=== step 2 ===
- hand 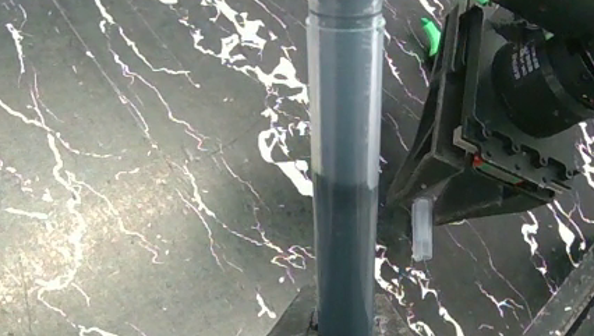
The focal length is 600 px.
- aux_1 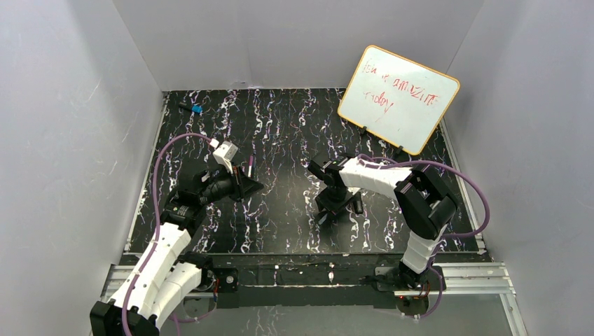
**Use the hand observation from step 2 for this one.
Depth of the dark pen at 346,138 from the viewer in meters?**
0.086

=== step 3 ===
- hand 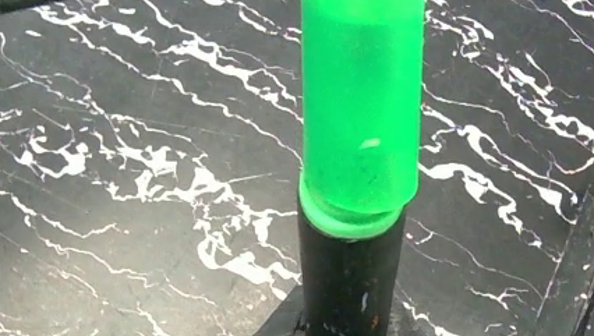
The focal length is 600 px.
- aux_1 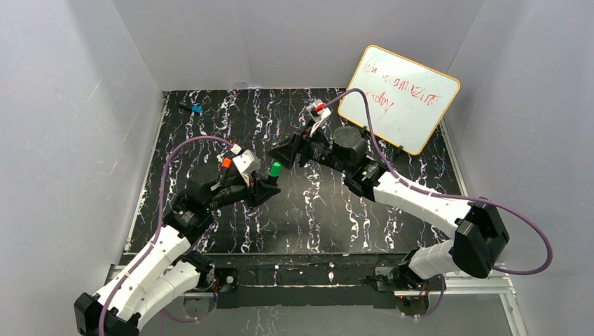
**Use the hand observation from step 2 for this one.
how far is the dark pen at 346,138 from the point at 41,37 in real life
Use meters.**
0.290

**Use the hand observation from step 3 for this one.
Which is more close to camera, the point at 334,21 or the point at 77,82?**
point at 334,21

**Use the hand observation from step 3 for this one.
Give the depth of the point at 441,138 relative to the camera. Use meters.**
0.461

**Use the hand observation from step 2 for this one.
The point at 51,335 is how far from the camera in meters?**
0.282

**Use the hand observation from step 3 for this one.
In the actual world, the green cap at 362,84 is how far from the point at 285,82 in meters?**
0.401

